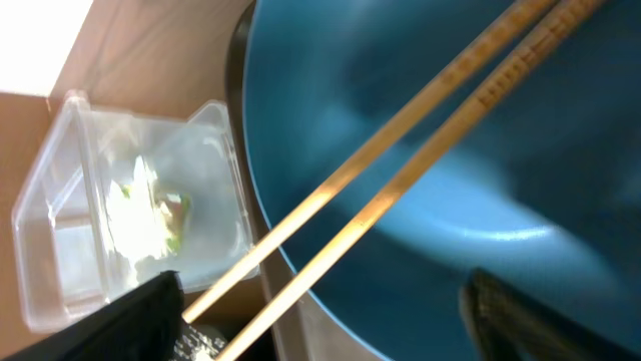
Prompt: Scanning the gripper right-to-left across the camera view, does it line up with the wooden chopstick near (519, 14) before or after crossing where it is now?
Response: before

Prompt: To push the wooden chopstick near (519, 14) toward the gripper, which side of it should your hand go on, left or right, as seen from the camera?
Response: right

Prompt: If someone blew on the large dark-blue round plate near (522, 209) from the side facing away from the middle of the photo, which way would it drift in the image, right or left?
Response: left

